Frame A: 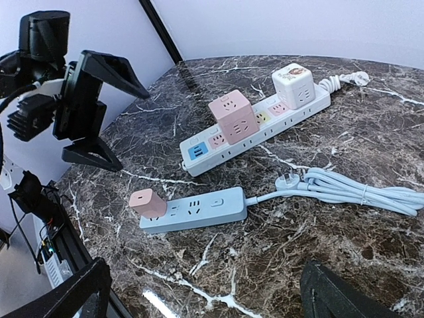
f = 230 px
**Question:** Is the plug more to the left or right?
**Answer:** right

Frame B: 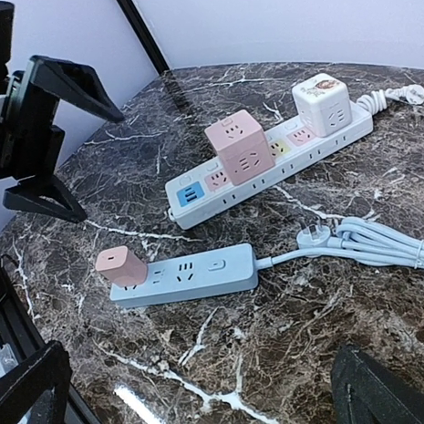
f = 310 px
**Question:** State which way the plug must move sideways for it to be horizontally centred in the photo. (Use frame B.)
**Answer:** left

